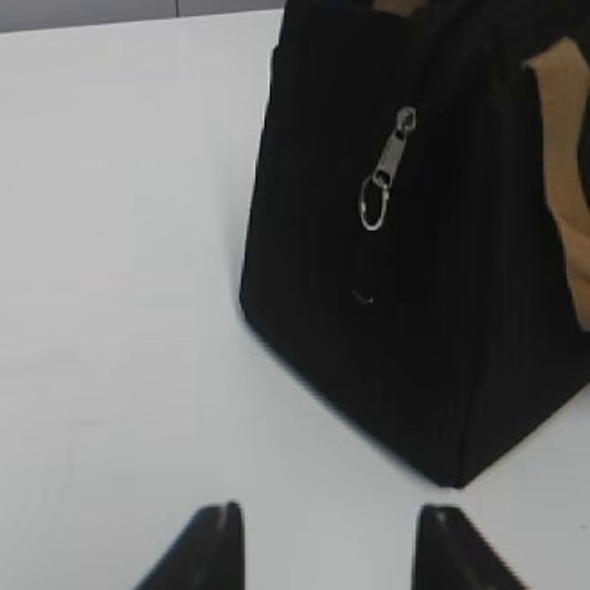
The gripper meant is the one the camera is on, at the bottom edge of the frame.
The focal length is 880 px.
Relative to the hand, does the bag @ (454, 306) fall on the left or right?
The bag @ (454, 306)? right.
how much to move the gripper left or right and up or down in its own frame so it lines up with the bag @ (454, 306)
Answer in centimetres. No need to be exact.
Move the gripper 5 centimetres to the right and 3 centimetres down.
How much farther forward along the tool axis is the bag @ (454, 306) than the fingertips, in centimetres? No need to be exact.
21 centimetres from the fingertips.
